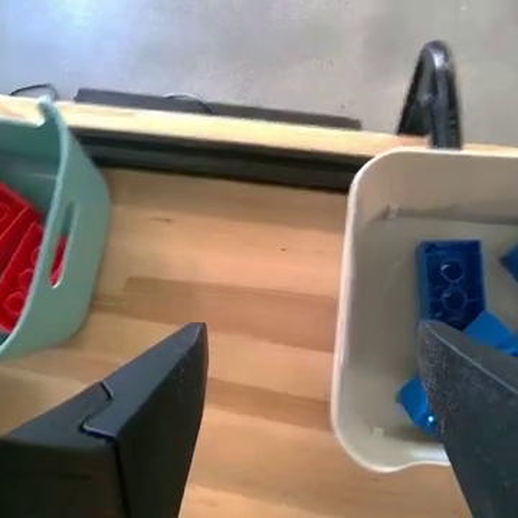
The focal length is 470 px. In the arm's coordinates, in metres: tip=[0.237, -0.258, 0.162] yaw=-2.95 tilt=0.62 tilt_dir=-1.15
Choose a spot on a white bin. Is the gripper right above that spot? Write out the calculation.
White bin: pixel (373, 324)
Where the gripper would land: (333, 356)
Offset right in the picture ~ 0.022 m
Offset up in the picture ~ 0.022 m
Picture right, in the arm's axes = (cos(yaw), sin(yaw)) = (cos(-2.95), sin(-2.95)) = (-0.982, -0.190)
Picture up, in the arm's axes = (-sin(yaw), cos(yaw)) = (0.190, -0.982)
Move = offset right * picture right + offset up * picture up = 0.022 * (-0.982, -0.190) + 0.022 * (0.190, -0.982) = (-0.017, -0.026) m
Goal = tip + move = (0.237, -0.258) + (-0.017, -0.026) = (0.220, -0.284) m
Distance to move = sqrt((-0.017)**2 + (-0.026)**2) = 0.031 m
Lined up (within 0.02 m)? 0.031 >= 0.02, so no
